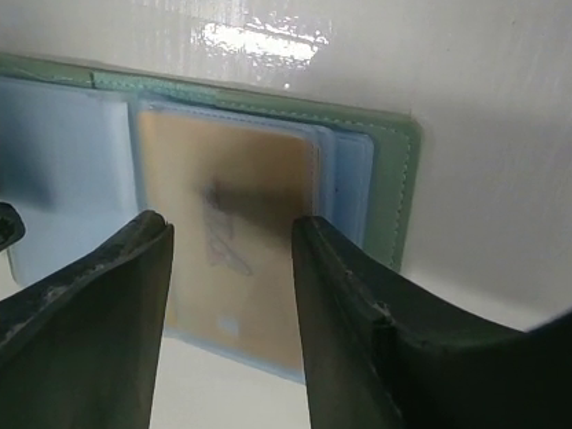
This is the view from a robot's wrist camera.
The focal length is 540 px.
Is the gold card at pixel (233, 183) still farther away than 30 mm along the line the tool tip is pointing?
Nope.

